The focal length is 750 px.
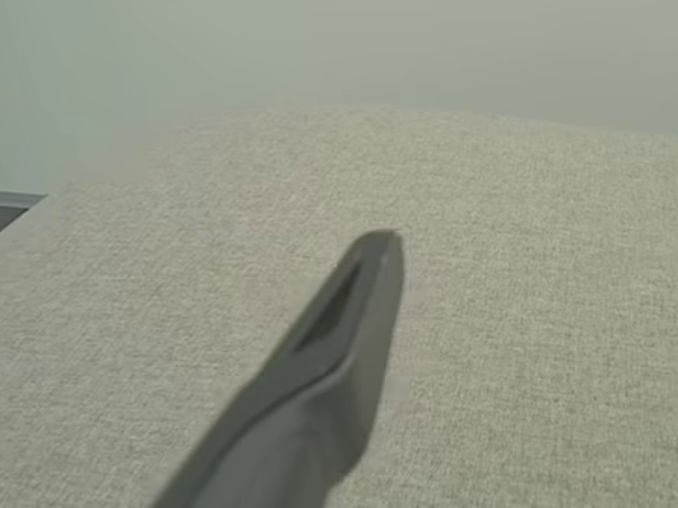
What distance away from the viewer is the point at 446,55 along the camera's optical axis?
0.749 metres

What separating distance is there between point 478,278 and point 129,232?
0.548 feet

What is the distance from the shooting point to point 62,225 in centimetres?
39.9

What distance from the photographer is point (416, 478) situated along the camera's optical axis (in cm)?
23.4

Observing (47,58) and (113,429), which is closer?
(113,429)

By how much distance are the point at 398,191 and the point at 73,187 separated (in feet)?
0.594

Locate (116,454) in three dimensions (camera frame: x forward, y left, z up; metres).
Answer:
(0.262, 0.068, -0.063)

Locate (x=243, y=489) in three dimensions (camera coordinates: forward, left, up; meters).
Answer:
(0.073, 0.008, -0.021)

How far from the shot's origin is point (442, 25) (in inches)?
28.90

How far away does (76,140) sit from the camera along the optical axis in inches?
36.79

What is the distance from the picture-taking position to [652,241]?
0.315 metres

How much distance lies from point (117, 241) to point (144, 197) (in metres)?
0.040

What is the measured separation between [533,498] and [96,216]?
0.870 feet

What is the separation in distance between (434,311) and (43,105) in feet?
2.447

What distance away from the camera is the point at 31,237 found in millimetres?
397

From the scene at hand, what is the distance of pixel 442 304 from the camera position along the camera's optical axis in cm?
29.8

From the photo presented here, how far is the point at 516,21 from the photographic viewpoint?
0.709 metres

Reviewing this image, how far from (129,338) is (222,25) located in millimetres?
563

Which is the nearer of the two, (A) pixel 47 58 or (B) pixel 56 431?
(B) pixel 56 431

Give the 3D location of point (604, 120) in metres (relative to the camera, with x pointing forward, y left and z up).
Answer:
(0.735, -0.275, 0.140)
